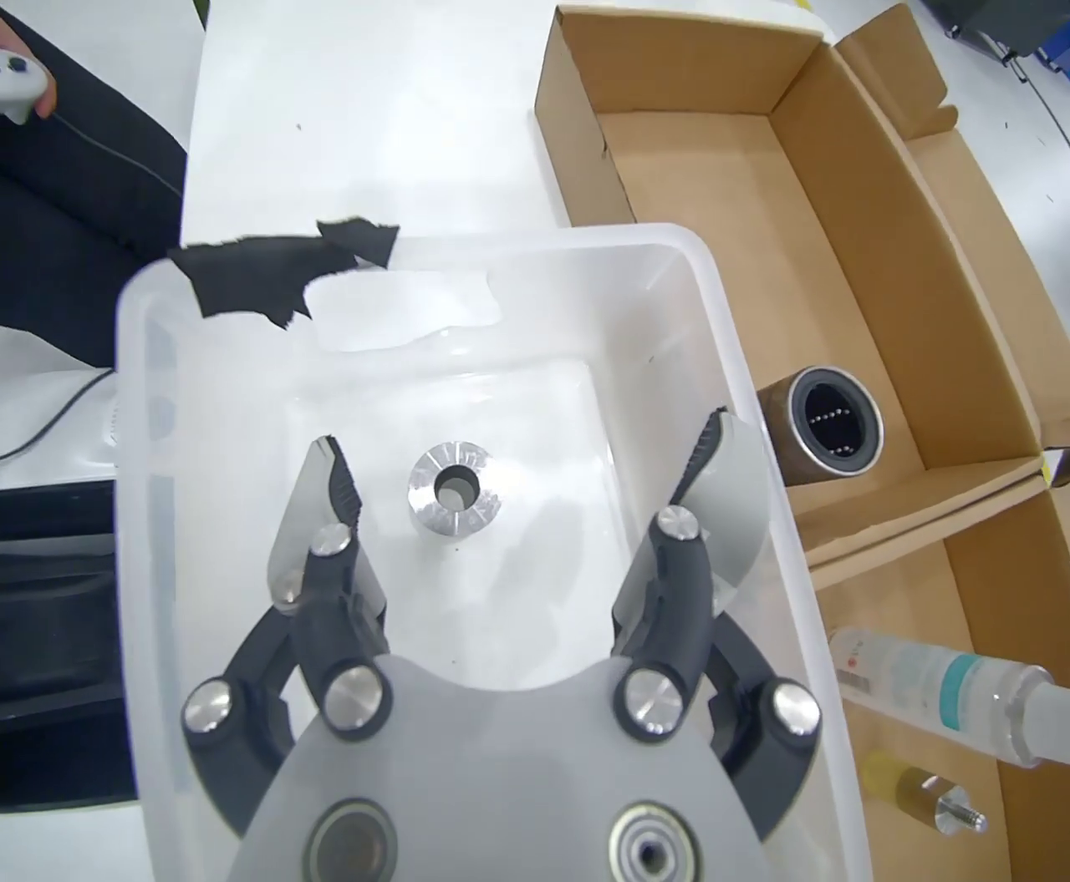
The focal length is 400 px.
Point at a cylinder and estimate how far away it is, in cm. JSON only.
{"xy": [826, 427], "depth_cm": 18.1}
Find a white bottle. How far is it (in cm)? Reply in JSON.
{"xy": [897, 675], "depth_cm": 16.8}
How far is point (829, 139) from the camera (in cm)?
27.1
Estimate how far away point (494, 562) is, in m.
0.202
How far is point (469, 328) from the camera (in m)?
0.184
